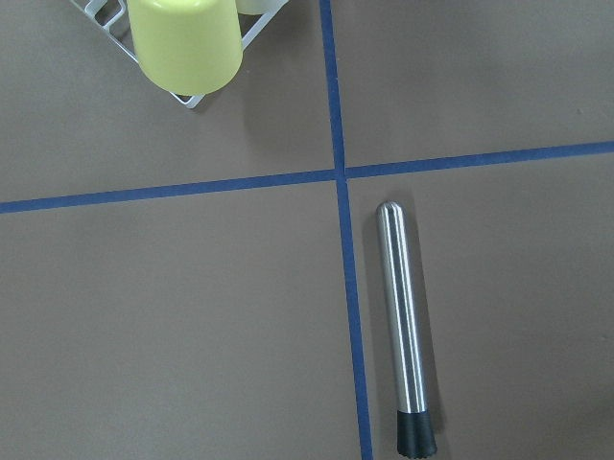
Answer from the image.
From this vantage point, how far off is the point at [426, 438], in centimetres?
Roughly 36.2 centimetres.
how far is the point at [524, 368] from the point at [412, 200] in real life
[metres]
Roughly 0.169 metres.
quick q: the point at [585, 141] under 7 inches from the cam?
Nope.
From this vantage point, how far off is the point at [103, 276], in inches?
Roughly 15.8 inches.
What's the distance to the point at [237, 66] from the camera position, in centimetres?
Roughly 31.8 centimetres.
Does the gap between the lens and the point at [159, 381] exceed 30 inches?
Nope.
